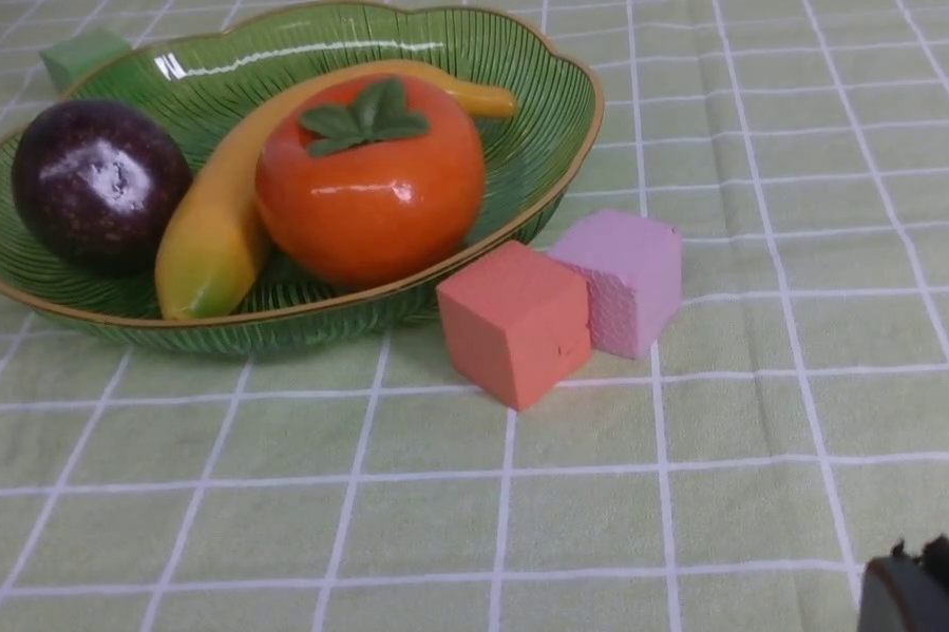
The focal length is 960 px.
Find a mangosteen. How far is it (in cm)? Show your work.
Position in the image: (100, 174)
Edges: (61, 259), (130, 105)
Apparent span = sqrt((130 - 61)^2 + (259 - 105)^2) = 169 px
Actual span: about 6.2 cm
Distance = focal length * actual span / apparent span = 960 * 6.2 / 169 = 35.2 cm
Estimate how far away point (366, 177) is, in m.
0.320
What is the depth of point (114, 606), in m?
0.271
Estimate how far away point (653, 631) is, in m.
0.249
